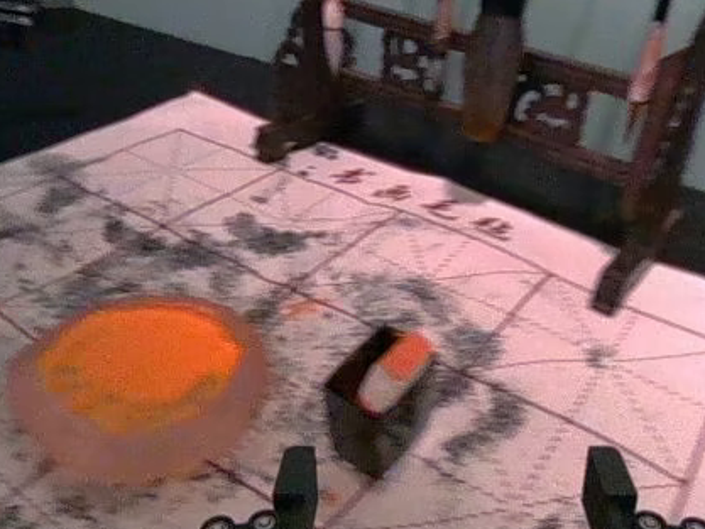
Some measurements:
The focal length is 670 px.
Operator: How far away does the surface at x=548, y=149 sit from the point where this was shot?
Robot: Estimated at 36.6 centimeters.
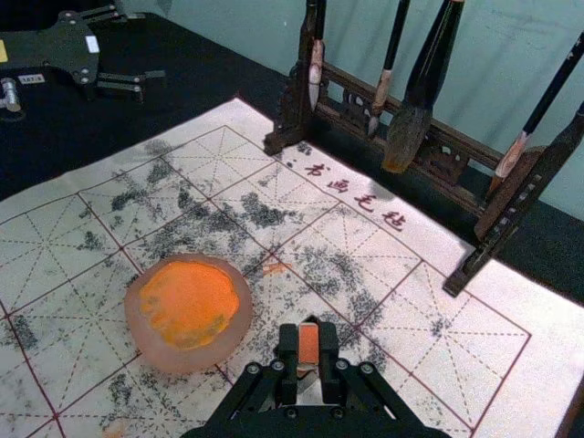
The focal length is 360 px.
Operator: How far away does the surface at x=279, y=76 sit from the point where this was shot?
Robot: Estimated at 56.3 centimeters.
